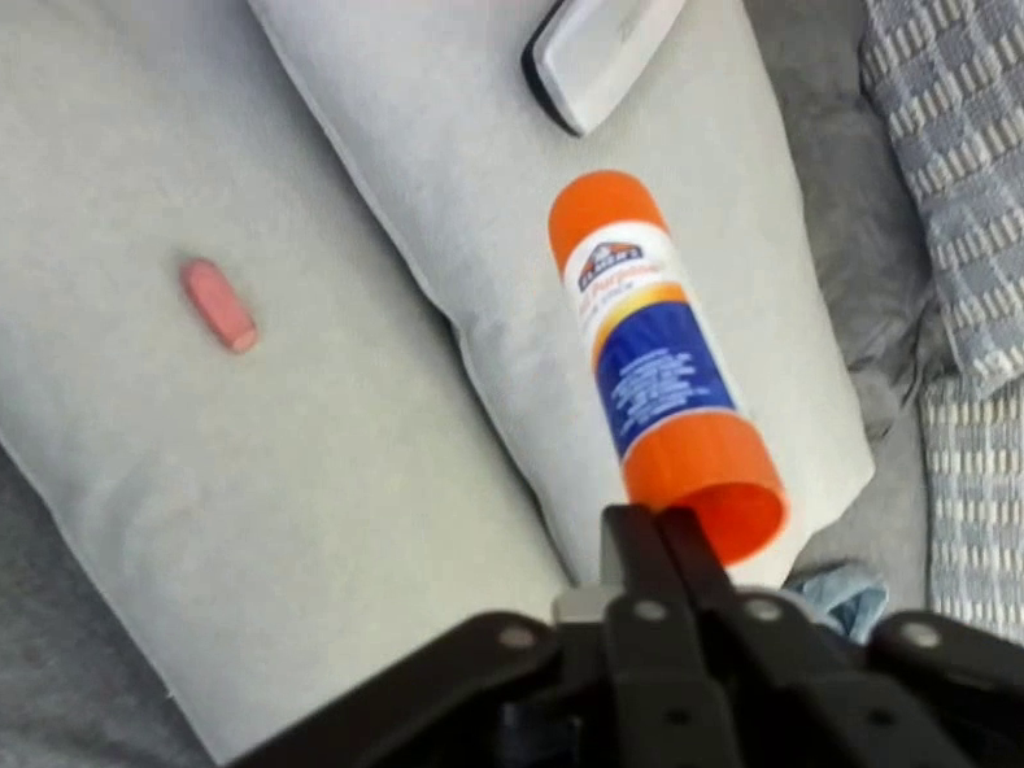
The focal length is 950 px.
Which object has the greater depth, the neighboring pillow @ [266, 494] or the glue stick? The neighboring pillow
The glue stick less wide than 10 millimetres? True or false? False
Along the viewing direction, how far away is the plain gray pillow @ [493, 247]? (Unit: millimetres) Roughly 590 millimetres
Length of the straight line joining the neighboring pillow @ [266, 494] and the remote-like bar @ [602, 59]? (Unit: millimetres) Roughly 335 millimetres
